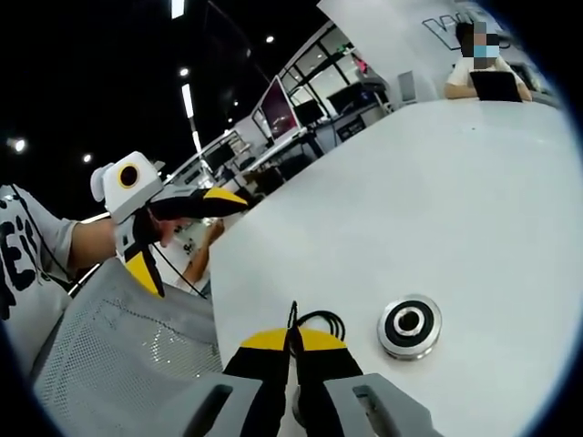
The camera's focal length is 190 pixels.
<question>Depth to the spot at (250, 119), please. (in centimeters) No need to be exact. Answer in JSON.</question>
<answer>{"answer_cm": 428}</answer>
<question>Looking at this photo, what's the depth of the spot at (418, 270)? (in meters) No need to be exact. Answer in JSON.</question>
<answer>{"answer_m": 0.13}</answer>
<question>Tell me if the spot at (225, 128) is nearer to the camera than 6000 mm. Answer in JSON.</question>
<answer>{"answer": true}</answer>
